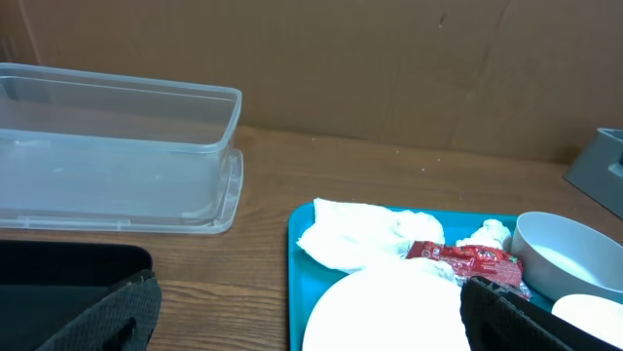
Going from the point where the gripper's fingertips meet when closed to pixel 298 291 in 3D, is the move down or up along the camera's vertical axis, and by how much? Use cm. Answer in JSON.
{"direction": "down", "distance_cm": 7.0}

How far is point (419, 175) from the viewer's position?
535 millimetres

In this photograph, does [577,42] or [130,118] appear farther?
[577,42]

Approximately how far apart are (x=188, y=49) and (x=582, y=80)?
0.72 meters

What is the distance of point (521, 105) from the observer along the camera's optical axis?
60.4 cm

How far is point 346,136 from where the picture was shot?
62.8 centimetres

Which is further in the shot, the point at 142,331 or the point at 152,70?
the point at 152,70

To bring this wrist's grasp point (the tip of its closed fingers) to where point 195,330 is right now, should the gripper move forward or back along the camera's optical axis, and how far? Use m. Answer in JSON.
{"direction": "forward", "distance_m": 0.153}

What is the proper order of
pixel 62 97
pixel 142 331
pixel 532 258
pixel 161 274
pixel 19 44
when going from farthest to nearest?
1. pixel 19 44
2. pixel 62 97
3. pixel 532 258
4. pixel 161 274
5. pixel 142 331

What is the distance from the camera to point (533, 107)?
0.61m

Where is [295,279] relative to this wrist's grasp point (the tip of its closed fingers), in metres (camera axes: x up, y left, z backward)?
(-0.062, 0.015, -0.200)

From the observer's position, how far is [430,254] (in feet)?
1.01

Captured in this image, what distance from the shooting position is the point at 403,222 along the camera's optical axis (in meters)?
0.37

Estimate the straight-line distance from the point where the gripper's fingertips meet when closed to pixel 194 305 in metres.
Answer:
0.21

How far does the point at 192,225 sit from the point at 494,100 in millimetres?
576

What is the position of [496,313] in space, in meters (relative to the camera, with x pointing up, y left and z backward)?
(-0.034, -0.046, -0.079)

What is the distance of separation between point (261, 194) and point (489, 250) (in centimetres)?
27.4

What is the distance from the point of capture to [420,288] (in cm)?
29.3

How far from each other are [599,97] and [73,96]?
891mm

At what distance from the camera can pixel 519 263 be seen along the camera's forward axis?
1.073 feet

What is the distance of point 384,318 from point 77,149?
0.32 meters

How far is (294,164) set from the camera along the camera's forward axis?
1.655 ft

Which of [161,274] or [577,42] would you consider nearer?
[161,274]

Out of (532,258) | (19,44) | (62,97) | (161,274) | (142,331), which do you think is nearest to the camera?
(142,331)

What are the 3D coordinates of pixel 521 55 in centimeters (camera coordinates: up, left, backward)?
(21.5, -37.0, -55.5)

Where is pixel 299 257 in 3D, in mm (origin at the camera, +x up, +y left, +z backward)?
(-83, 14, -324)

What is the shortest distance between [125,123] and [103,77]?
0.07 metres
